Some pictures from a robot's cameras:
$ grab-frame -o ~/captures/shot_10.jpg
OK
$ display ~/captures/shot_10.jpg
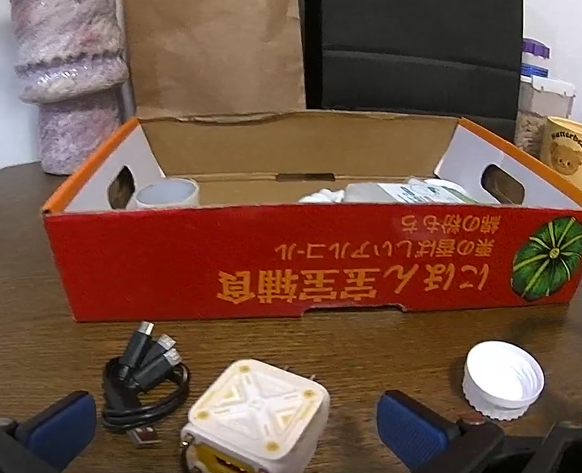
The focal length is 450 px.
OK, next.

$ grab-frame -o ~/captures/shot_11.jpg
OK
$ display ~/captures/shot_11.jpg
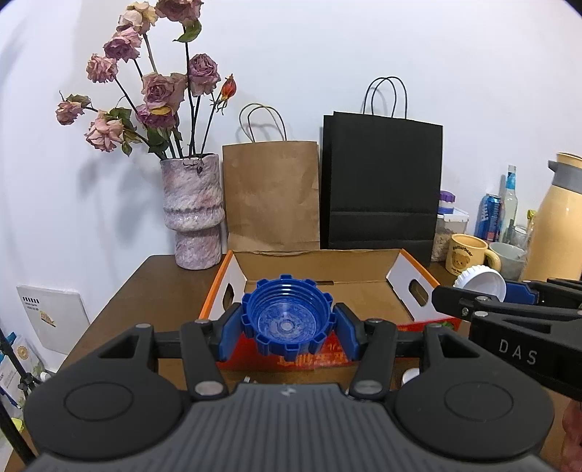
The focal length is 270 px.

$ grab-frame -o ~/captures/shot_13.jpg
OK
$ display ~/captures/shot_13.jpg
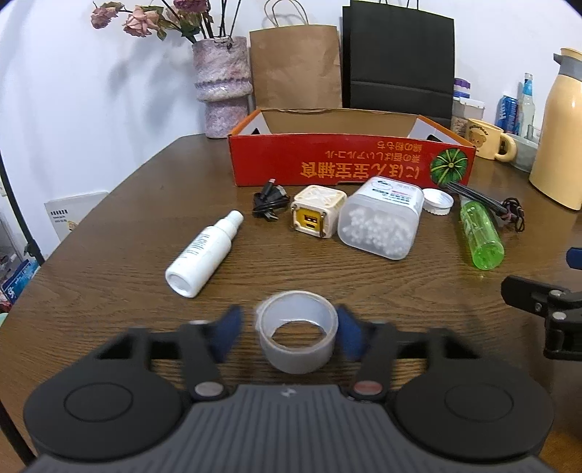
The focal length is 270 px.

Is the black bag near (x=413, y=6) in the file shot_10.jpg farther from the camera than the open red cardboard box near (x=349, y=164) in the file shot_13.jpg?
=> yes
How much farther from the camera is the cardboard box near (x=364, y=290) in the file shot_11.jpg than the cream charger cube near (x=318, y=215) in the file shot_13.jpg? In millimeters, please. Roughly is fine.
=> 254 mm
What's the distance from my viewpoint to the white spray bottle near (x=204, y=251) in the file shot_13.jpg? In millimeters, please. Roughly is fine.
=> 199 mm
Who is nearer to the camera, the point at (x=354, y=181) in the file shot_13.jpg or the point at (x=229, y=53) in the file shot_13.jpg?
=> the point at (x=354, y=181) in the file shot_13.jpg
